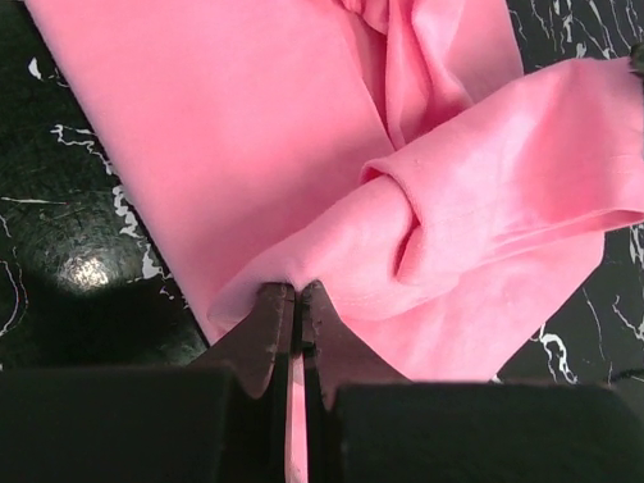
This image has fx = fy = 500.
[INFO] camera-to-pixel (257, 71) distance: 18 centimeters.
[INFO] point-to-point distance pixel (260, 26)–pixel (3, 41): 8 centimeters.
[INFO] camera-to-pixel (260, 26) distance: 18 centimeters.
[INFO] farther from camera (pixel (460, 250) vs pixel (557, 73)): Pixel (557, 73).
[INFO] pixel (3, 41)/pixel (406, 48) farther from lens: Pixel (406, 48).
